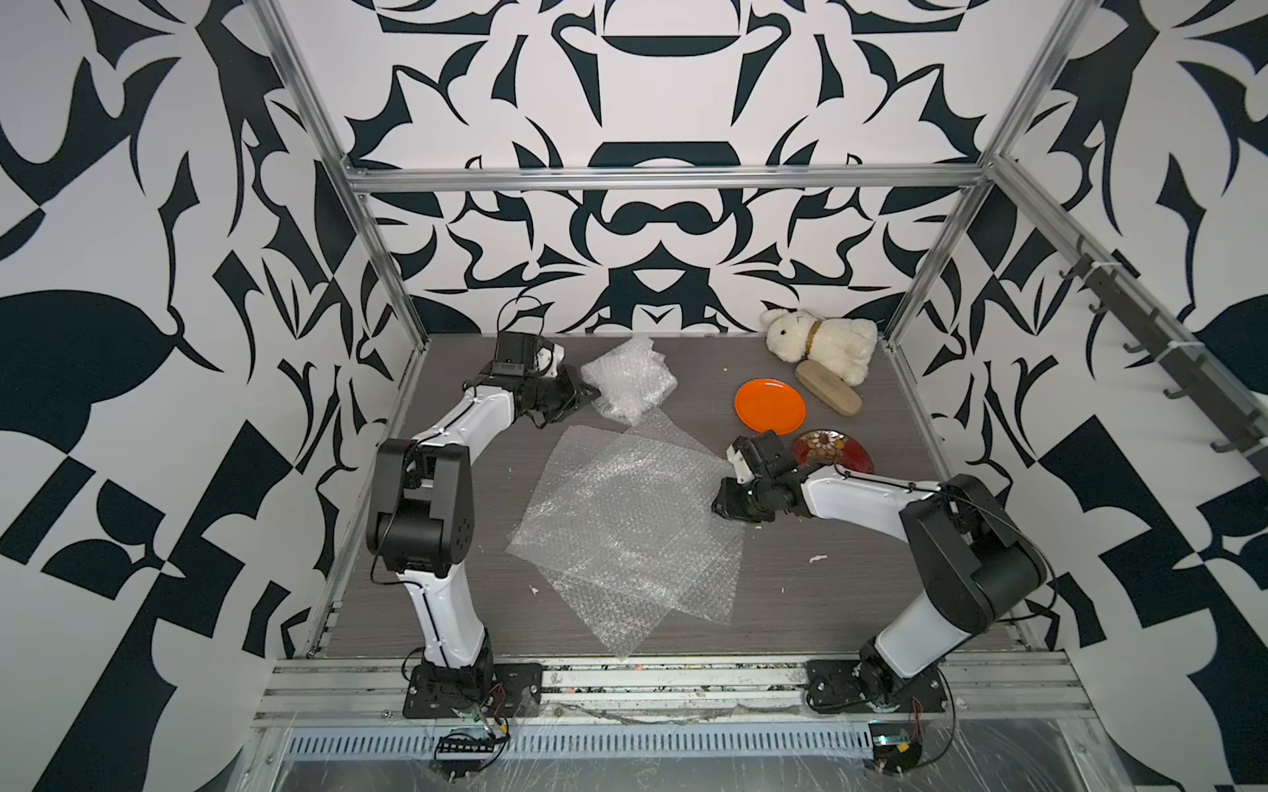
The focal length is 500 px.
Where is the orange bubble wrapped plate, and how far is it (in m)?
(771, 406), 1.088 m
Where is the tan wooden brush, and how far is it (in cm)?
(830, 389), 109.2 cm
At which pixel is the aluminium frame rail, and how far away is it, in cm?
(757, 171), 96.3 cm
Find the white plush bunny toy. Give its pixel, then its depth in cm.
(843, 346), 109.3 cm
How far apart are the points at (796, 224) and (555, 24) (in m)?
0.582
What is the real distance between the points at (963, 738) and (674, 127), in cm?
105.9
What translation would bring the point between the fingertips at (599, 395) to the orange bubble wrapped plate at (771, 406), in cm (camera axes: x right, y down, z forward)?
36.3, 2.7, 14.4
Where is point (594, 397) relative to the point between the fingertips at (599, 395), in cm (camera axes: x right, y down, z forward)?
-0.7, 0.3, -2.5
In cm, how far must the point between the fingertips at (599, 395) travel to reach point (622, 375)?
6.0
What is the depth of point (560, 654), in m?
0.793
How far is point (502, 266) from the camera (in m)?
1.122
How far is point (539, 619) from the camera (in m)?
0.840
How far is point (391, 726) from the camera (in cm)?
73.0
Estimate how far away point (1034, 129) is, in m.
0.846
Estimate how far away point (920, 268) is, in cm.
112.6
